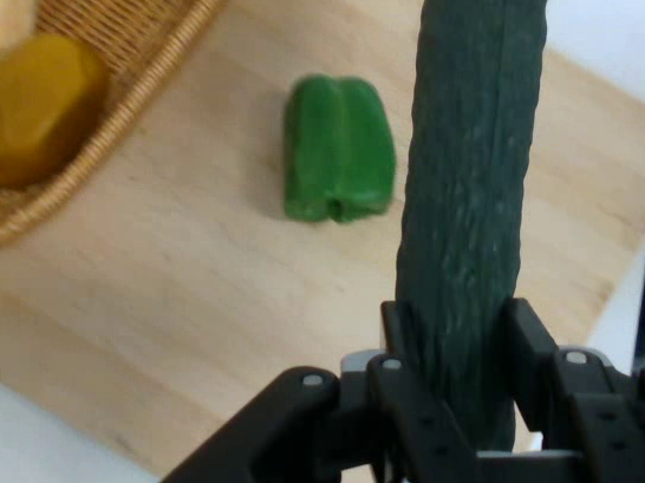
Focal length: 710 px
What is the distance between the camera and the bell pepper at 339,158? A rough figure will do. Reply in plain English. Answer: In this image, the depth of the bell pepper at 339,158 is roughly 0.38 metres.
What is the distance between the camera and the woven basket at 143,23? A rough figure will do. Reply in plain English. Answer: In this image, the depth of the woven basket at 143,23 is roughly 0.45 metres.
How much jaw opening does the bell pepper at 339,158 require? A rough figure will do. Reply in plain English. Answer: The bell pepper at 339,158 is approximately 0.06 metres in width.
